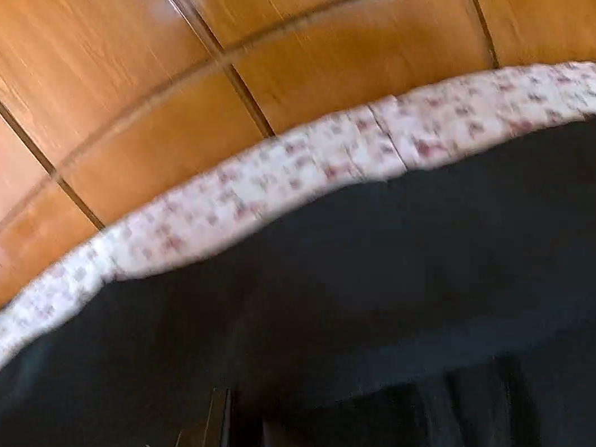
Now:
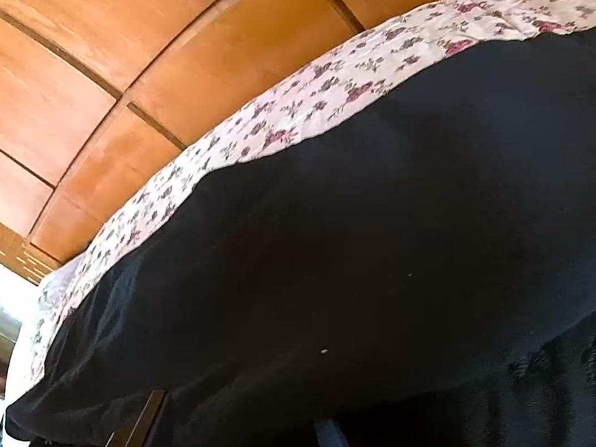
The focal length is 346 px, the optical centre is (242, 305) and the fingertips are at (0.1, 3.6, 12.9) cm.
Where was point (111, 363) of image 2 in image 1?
[18, 423]
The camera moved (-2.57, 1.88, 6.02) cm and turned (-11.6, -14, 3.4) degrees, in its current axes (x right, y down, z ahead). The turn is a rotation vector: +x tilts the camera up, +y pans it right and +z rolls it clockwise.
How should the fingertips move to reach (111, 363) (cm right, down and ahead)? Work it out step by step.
Same point in image 1: (18, 423)
Lens distortion: too large to triangulate
Estimated depth ≈ 21.7 cm
Right of the camera ≈ -8.7 cm
Down from the camera ≈ 3.9 cm
Offset = (right, down, depth) - fingertips = (-8.7, 3.9, 21.7) - (0.1, 3.6, 12.9) = (-8.8, 0.3, 8.8) cm
Would the fingertips close on that exact spot? no
